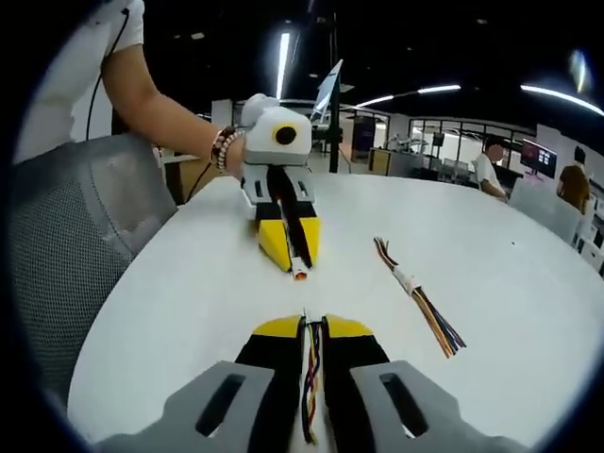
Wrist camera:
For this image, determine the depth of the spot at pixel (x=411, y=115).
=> roughly 512.3 cm
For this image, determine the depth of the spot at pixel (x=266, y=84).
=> roughly 439.9 cm
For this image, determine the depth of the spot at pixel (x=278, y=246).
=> roughly 17.2 cm
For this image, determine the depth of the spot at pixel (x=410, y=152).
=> roughly 462.1 cm
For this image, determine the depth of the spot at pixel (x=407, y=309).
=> roughly 13.4 cm
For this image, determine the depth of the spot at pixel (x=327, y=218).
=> roughly 28.8 cm
